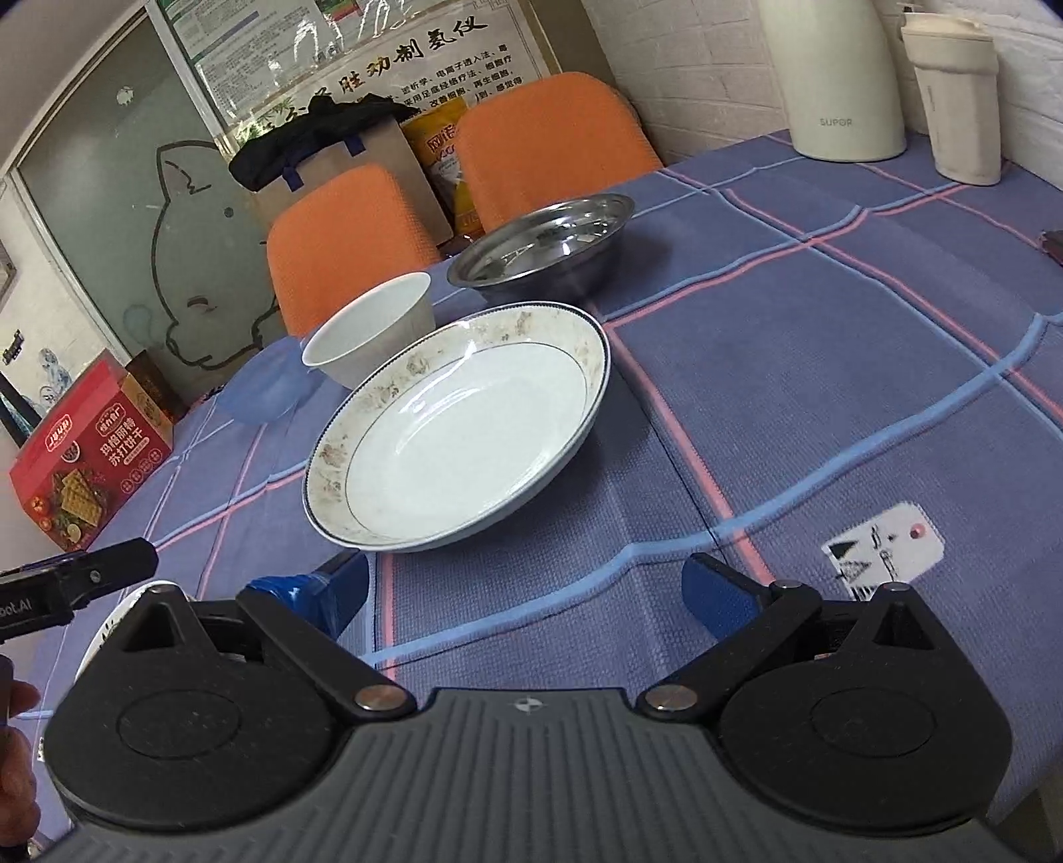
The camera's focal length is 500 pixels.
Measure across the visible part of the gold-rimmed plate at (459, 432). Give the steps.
Real size ≈ 16.6 cm
Opposite edges: (315, 527), (603, 334)
Size in the image = √((603 − 315)² + (527 − 334)²) = 347 px
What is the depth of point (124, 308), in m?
1.302
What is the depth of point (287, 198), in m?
1.049
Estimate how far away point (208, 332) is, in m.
1.435
